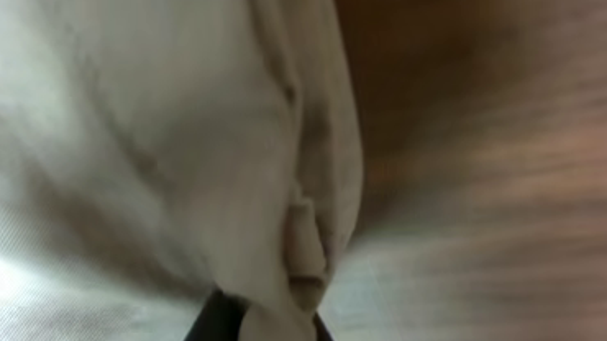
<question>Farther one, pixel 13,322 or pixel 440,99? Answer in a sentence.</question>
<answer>The more distant is pixel 13,322.</answer>
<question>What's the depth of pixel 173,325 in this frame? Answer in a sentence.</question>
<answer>I'd say 10.8 cm.</answer>
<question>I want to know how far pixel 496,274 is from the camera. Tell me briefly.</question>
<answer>10.0 cm or so.</answer>
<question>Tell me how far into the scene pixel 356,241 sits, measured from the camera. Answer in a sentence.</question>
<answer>The camera is 9.6 cm from pixel 356,241.</answer>
